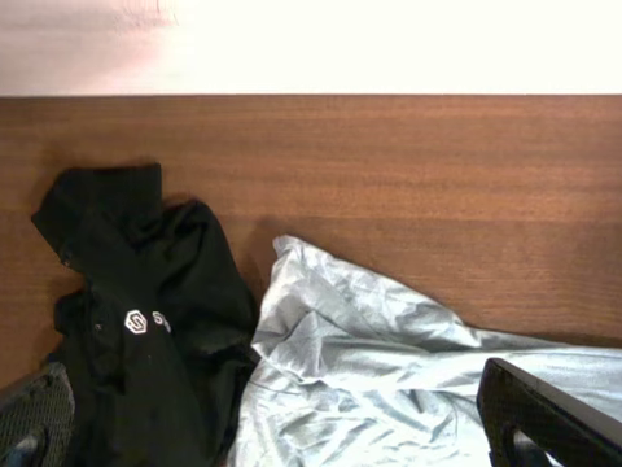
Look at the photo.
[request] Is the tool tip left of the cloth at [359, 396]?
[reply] yes
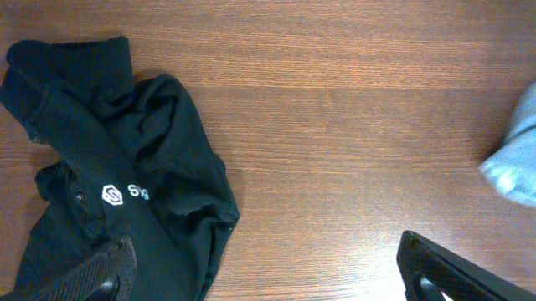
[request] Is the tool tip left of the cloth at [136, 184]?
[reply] no
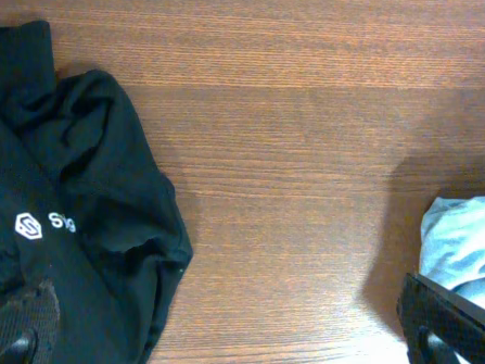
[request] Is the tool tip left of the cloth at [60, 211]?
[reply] no
